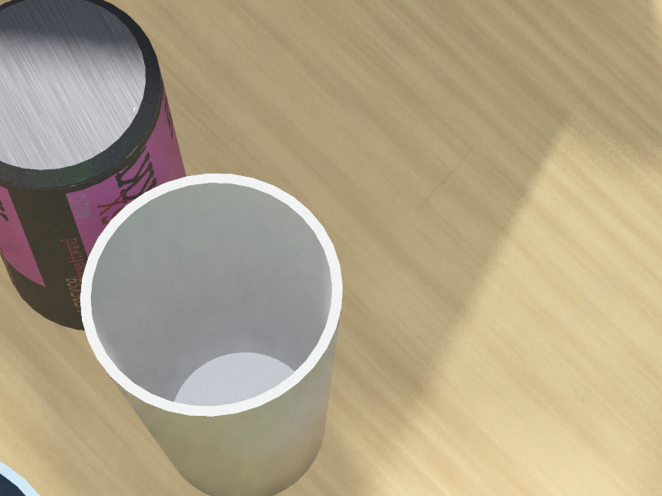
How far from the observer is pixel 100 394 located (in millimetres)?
896

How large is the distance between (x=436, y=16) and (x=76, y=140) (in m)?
0.192

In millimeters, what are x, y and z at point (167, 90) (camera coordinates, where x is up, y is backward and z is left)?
(55, -939, 57)

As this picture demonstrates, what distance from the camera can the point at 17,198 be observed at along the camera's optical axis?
80.7 centimetres

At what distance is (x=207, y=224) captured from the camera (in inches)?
32.30

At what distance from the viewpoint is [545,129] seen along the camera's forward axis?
3.037 feet

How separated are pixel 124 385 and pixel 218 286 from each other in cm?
8.7

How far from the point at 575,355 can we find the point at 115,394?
6.00 inches

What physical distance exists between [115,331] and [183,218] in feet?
0.131

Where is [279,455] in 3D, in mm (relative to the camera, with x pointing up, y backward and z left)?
(-64, -834, 16)

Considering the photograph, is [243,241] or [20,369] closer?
[243,241]

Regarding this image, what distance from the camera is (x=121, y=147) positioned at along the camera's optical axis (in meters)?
0.798

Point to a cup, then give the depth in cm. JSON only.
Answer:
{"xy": [219, 327], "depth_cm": 87.8}

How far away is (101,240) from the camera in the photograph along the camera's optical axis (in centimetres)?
79.4

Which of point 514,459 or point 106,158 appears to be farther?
point 514,459

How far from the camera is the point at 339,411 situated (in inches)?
34.99

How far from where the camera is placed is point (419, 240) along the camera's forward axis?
0.912 metres
